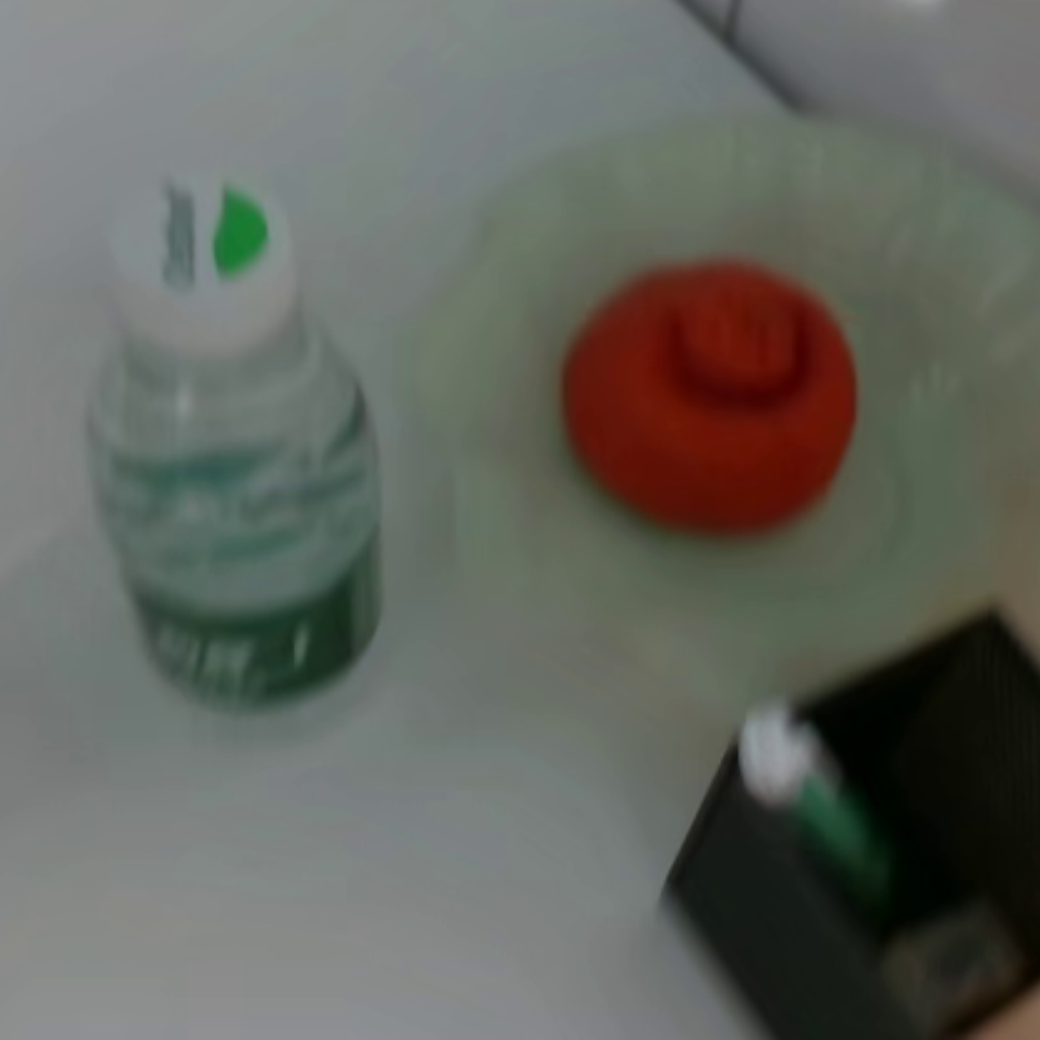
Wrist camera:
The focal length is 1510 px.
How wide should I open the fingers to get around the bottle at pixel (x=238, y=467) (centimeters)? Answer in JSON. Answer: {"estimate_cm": 5.6}
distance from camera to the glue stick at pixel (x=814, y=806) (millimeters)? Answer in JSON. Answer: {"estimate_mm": 314}
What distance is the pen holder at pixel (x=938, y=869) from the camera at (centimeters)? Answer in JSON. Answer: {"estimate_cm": 39.2}
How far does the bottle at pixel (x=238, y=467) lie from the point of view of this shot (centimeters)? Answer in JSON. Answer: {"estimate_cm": 29.6}
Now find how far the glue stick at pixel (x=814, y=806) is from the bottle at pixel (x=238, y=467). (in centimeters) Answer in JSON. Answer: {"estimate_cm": 13.6}
